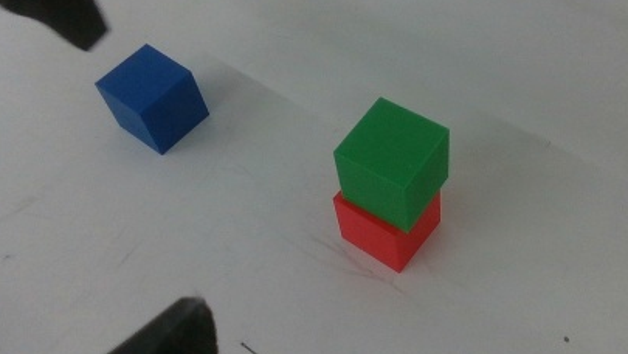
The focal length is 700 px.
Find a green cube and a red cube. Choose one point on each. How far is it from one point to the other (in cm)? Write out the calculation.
Green cube: at (389, 156), depth ≈ 40.7 cm
Red cube: at (389, 244), depth ≈ 45.6 cm
Offset in the image plane ≈ 5.7 cm
Depth offset = 45.6 − 40.7 = 4.9 cm
Distance = √(offset in the image plane² + depth offset²) = √(5.7² + 4.9²) = 7.5 cm
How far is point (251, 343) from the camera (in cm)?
45.5
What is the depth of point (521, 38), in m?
0.59
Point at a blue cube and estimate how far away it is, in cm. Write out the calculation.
Pixel: (149, 89)
Edges: (124, 62), (186, 134)
Size in the image = √((186 − 124)² + (134 − 62)²) = 95 px
True size ≈ 6.9 cm
Depth = focal length × true size ÷ size in the image = 700 × 6.9 ÷ 95 = 50.8 cm
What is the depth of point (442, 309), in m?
0.46
